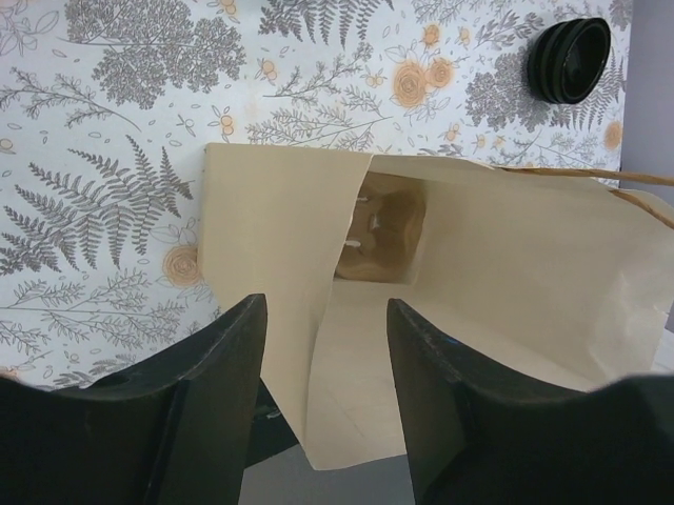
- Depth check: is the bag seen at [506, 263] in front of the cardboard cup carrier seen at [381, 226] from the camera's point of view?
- yep
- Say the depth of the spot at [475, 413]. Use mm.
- 60 millimetres
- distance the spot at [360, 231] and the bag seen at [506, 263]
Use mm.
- 154 millimetres
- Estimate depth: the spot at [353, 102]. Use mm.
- 407 millimetres
